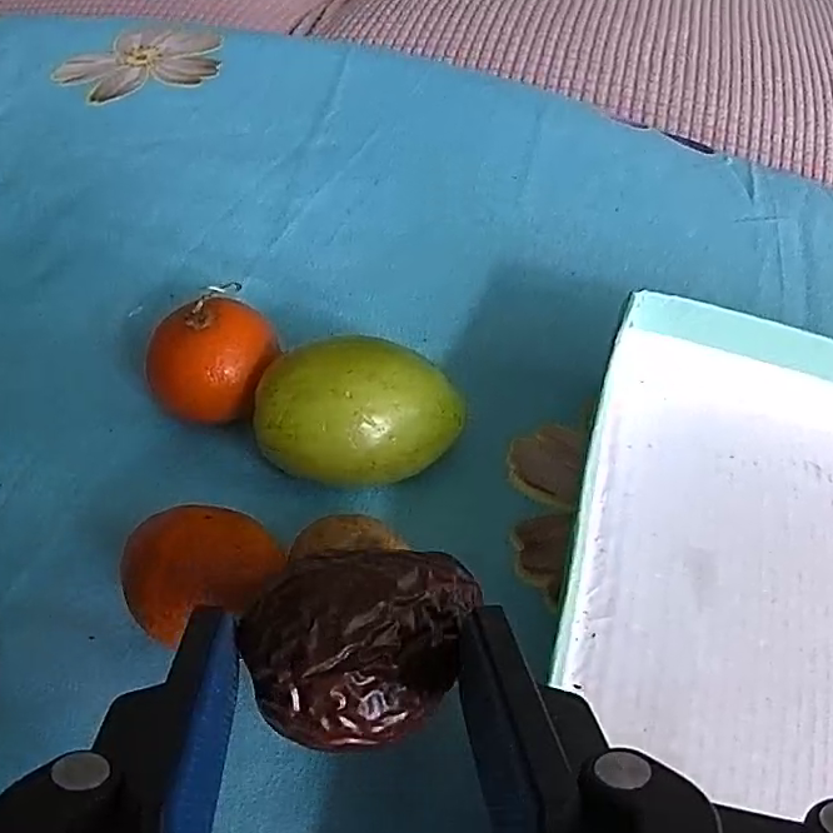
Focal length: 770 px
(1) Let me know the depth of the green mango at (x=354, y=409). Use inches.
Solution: 6.8
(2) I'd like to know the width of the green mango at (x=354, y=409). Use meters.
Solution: 0.049
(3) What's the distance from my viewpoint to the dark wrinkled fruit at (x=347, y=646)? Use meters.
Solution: 0.111
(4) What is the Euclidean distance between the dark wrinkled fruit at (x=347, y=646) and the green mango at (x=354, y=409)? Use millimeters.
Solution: 72
